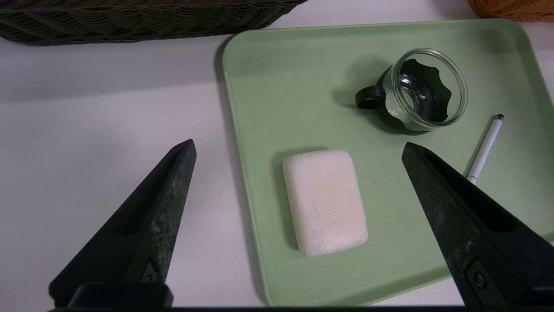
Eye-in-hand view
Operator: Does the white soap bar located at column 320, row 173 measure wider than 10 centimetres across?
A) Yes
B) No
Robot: B
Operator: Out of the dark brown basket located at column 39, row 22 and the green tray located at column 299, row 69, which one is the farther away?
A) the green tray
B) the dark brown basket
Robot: A
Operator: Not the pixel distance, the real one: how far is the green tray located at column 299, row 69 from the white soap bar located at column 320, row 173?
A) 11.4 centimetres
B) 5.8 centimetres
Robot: A
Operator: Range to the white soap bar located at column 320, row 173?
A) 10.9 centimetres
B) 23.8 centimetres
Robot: B
